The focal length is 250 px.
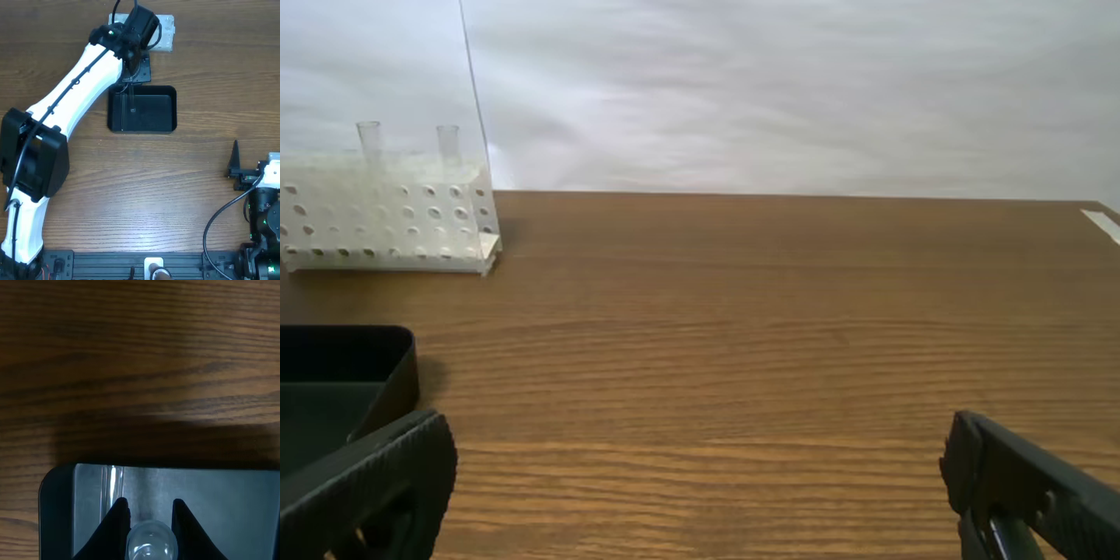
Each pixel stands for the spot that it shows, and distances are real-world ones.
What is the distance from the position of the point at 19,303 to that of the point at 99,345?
0.061 meters

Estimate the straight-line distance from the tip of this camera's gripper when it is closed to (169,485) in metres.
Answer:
0.101

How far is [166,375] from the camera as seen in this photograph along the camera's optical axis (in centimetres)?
18.4

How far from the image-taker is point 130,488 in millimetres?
193

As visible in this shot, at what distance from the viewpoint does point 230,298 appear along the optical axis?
180 millimetres

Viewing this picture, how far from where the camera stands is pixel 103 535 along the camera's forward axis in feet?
0.228

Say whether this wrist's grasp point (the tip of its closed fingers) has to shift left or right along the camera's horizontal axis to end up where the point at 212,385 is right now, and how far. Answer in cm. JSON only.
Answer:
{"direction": "right", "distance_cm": 5.0}

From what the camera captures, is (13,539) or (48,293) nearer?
(48,293)

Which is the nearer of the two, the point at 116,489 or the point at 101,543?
the point at 101,543

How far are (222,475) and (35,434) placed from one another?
5.71 inches

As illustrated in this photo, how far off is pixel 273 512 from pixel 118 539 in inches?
6.73

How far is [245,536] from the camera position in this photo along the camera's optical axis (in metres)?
0.201

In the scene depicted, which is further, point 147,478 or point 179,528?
point 147,478

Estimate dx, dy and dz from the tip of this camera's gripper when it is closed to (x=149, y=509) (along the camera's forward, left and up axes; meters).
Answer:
(0.100, -0.003, -0.033)

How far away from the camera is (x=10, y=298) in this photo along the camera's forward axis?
0.176 m

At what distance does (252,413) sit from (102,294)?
0.461 ft

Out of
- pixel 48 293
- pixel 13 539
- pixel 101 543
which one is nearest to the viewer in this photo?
pixel 101 543

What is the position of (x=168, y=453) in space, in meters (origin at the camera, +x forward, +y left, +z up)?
(0.191, -0.022, -0.026)

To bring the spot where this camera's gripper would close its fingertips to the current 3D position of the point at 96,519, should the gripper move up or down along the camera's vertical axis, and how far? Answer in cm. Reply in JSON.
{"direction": "down", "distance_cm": 4.1}

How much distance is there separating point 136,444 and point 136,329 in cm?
8.3

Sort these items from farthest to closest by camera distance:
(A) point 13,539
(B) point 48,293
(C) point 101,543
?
(A) point 13,539 > (B) point 48,293 > (C) point 101,543

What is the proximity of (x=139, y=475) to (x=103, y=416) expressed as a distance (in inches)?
2.06

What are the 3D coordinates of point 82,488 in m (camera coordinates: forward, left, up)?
(0.190, 0.043, -0.052)

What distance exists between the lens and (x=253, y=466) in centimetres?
19.4

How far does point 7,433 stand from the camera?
7.32 inches

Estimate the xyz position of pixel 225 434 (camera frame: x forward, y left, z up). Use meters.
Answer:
(0.191, -0.066, -0.011)

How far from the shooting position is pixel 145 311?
0.180 m
